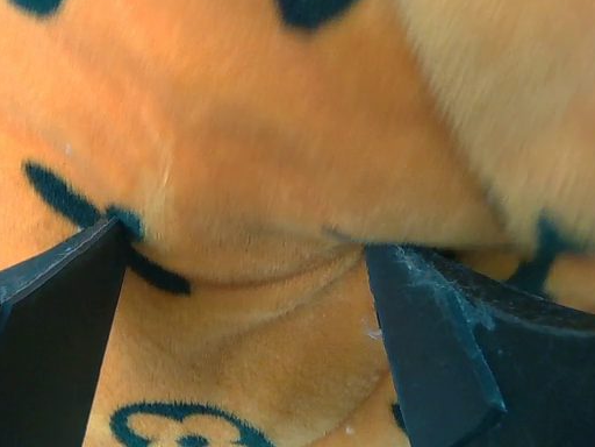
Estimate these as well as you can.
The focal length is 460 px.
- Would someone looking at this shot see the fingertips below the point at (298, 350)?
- No
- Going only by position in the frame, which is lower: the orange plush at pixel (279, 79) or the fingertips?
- The fingertips
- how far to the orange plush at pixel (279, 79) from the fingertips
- Around 61mm
